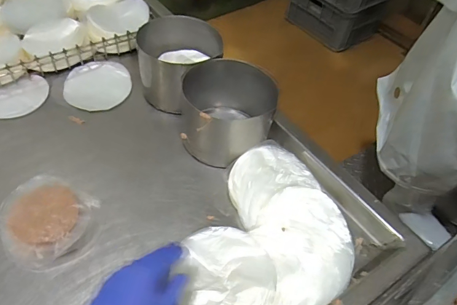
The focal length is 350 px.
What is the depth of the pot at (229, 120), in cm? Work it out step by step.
Edges: (225, 58), (225, 168)
True size: about 17.5 cm
Size in the image = 168 - 58 = 110 px
Depth = focal length * true size / size in the image = 350 * 17.5 / 110 = 55.7 cm
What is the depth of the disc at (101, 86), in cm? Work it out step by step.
Edges: (63, 86), (132, 86)
True size: about 13.1 cm
Size in the image = 132 - 63 = 69 px
Depth = focal length * true size / size in the image = 350 * 13.1 / 69 = 66.4 cm
